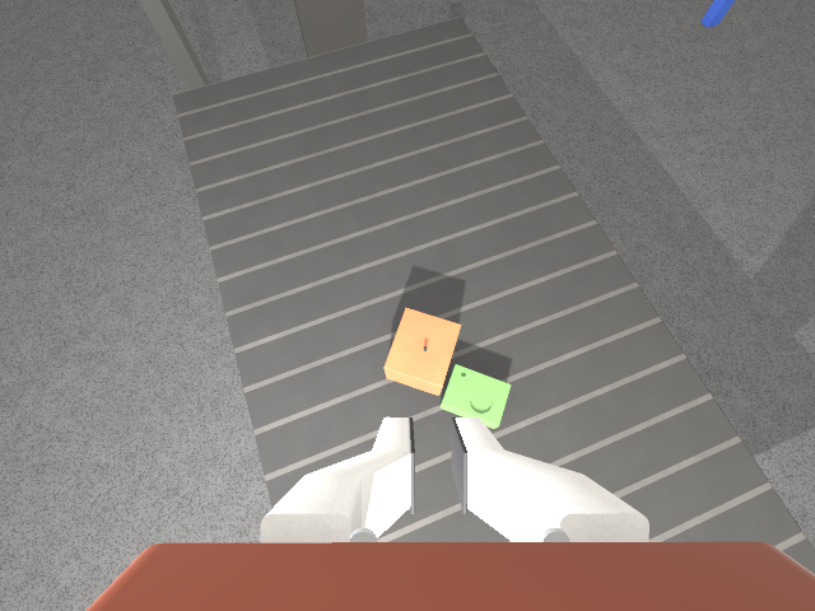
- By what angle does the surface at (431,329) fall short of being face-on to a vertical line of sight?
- 0 deg
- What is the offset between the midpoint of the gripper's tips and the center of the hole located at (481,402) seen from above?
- 10 cm
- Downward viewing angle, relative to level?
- 68 deg
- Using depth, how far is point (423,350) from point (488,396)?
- 10 cm
